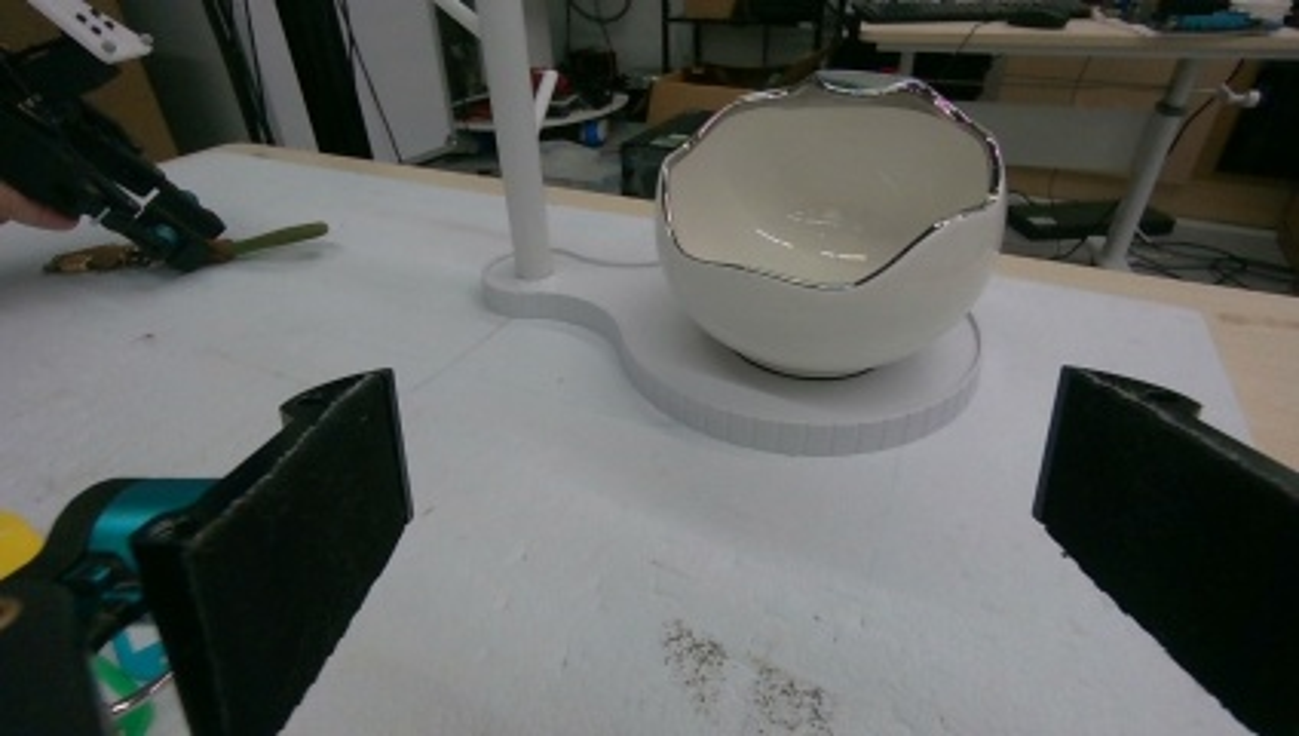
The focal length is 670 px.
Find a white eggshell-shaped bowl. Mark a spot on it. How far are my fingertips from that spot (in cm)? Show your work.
Where the fingertips would meet: at (701, 406), depth ≈ 11.2 cm
White eggshell-shaped bowl: at (831, 191), depth ≈ 30.9 cm
Ahead = object depth - fingertip depth = 30.9 - 11.2 = 19.7 cm
Right of the fingertips ≈ 7.6 cm
Down from the fingertips ≈ -8.8 cm
Total distance = √(ahead² + right² + down²) = √(19.7² + 7.6² + (-8.8)²) = 22.9 cm
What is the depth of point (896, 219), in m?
0.294
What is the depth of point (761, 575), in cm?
21.2
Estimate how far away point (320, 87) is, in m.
1.247
